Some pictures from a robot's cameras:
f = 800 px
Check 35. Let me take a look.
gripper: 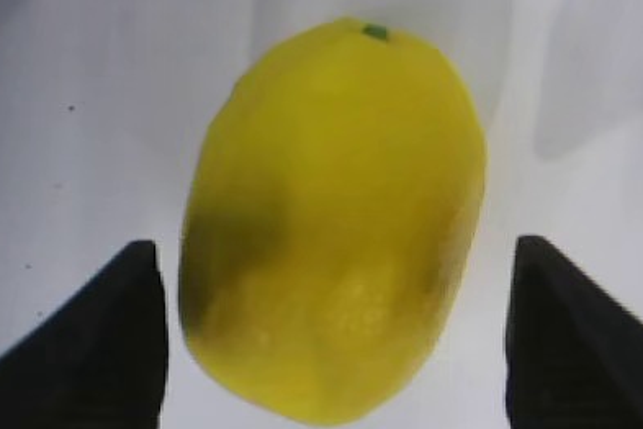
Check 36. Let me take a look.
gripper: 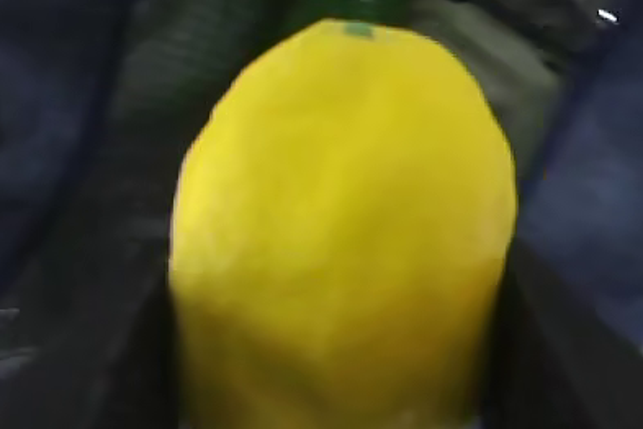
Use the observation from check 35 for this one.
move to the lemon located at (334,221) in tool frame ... Right 0.1 centimetres; up 1.1 centimetres; forward 0.2 centimetres.
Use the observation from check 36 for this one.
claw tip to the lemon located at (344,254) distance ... 3.1 centimetres.
